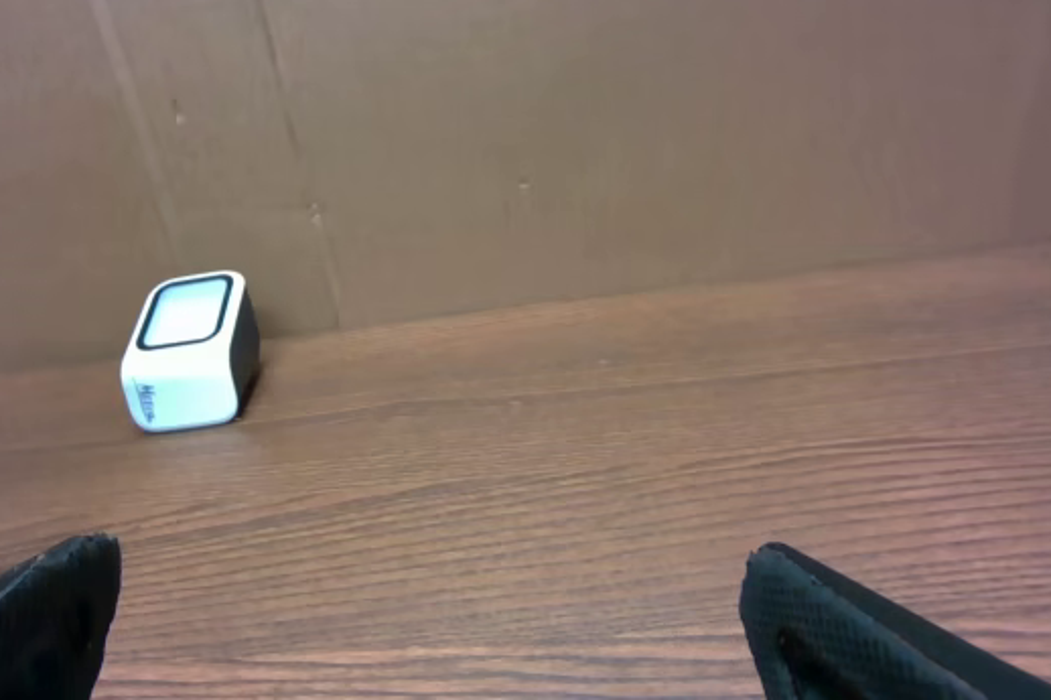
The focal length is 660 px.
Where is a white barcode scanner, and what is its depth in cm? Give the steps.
Position in the image: (189, 362)
Edge pixels: (123, 361), (258, 342)
Apparent size = √((258 - 123)² + (361 - 342)²) = 136 px
True size ≈ 10.9 cm
Depth = focal length · true size / apparent size = 660 · 10.9 / 136 = 52.9 cm
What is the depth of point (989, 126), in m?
0.542
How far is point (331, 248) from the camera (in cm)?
62.9
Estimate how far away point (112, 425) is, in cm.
55.5
